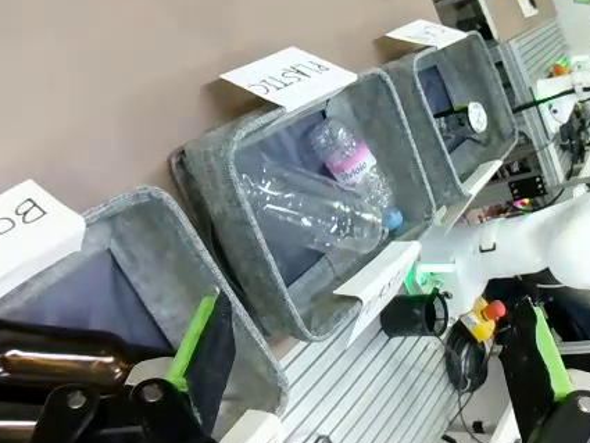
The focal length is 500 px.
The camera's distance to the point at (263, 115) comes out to 46 cm.
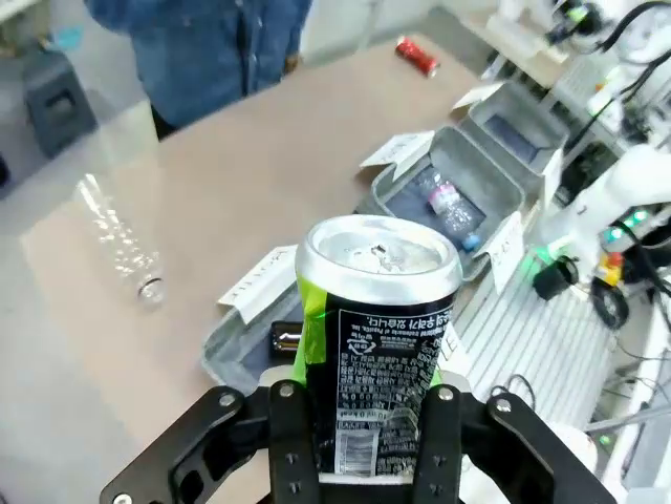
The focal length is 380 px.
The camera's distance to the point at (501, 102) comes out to 92 cm.
